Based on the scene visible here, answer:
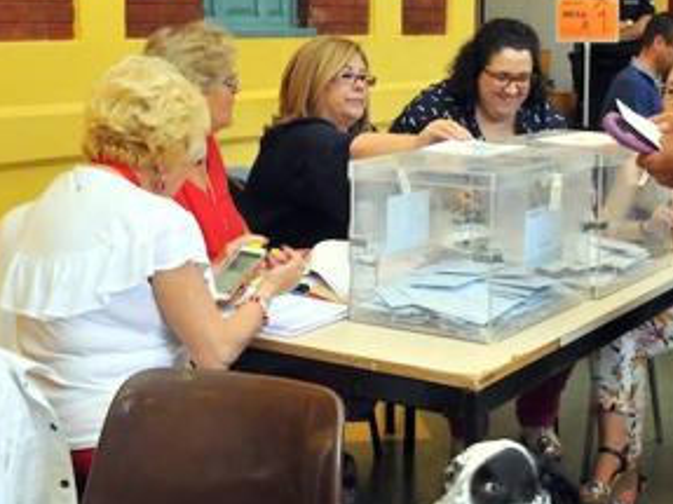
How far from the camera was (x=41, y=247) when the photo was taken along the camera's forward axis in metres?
2.54

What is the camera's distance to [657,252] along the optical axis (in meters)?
3.45

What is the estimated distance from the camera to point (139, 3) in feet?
17.6

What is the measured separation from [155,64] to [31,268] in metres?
0.50

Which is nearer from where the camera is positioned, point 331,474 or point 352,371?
point 331,474

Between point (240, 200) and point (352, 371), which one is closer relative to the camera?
point (352, 371)

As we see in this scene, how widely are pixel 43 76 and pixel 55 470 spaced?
9.44ft

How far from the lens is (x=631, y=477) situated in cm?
370

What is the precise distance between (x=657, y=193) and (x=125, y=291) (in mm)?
1632

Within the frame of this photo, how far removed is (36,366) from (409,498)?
68.8 inches

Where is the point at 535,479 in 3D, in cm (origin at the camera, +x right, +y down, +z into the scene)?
(32, 36, 202)

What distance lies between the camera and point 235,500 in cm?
204

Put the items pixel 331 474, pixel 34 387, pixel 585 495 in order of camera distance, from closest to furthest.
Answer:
pixel 331 474
pixel 34 387
pixel 585 495

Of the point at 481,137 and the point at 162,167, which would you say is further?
the point at 481,137

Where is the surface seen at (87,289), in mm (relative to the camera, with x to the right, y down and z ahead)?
(-473, 71, 2494)

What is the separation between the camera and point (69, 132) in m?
5.03

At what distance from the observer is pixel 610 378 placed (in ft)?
12.0

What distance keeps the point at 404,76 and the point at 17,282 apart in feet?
14.6

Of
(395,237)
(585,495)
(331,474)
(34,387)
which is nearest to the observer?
(331,474)

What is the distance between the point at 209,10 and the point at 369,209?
3217mm

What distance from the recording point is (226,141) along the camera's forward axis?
226 inches

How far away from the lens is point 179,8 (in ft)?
18.2

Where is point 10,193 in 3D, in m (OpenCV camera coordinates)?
(-1.21, -0.22, 4.88)
